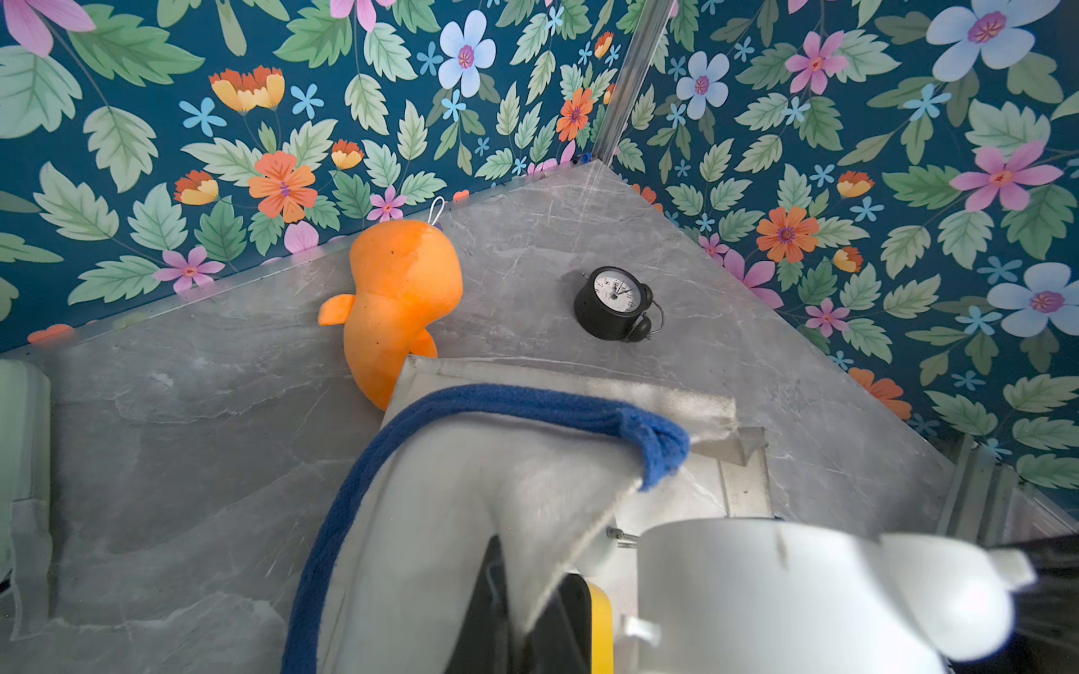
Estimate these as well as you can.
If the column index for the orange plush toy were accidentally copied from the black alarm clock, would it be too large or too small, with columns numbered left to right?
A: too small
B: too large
B
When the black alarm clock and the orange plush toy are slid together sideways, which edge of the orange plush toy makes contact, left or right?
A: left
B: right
B
